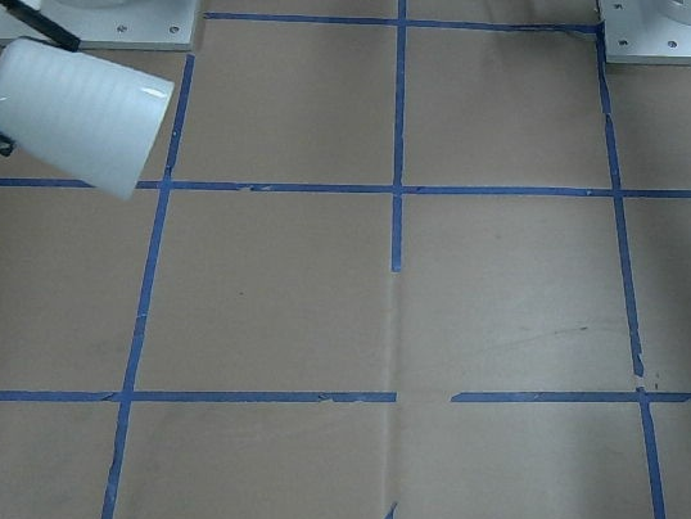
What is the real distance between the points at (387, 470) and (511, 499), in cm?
11.6
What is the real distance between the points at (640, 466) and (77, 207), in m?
0.631
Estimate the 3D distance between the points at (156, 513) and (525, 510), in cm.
32.8
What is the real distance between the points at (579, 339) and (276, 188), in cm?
36.0
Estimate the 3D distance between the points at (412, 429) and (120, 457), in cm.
26.4
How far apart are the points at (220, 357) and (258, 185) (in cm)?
20.2
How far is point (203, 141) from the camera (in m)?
0.989
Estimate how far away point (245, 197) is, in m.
0.953
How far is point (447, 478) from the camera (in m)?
0.814
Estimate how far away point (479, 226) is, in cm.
94.7
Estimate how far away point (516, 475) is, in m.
0.821
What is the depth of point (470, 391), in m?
0.858
